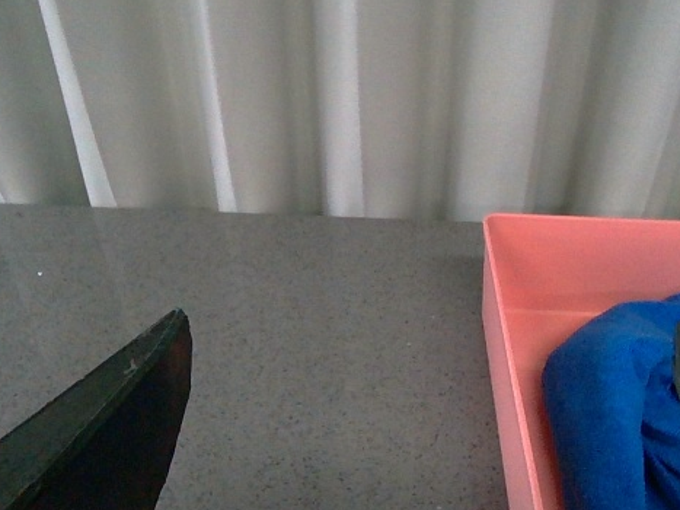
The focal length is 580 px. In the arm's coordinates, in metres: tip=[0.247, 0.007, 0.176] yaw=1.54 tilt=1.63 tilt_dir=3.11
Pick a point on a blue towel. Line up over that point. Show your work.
Blue towel: at (621, 413)
Spot straight below the gripper: below the picture
Offset right in the picture ~ 0.139 m
Offset up in the picture ~ 0.179 m
Picture right, in the arm's axes = (cos(yaw), sin(yaw)) = (cos(1.54), sin(1.54)) = (0.031, 1.000)
Picture up, in the arm's axes = (-sin(yaw), cos(yaw)) = (-1.000, 0.031)
Move = offset right * picture right + offset up * picture up = 0.139 * (0.031, 1.000) + 0.179 * (-1.000, 0.031) = (-0.175, 0.145) m
Goal = tip + move = (0.247, 0.007) + (-0.175, 0.145) = (0.072, 0.152) m
Length of the move = sqrt((-0.175)**2 + 0.145**2) = 0.227 m
Lined up already (within 0.02 m)? 0.227 >= 0.02, so no
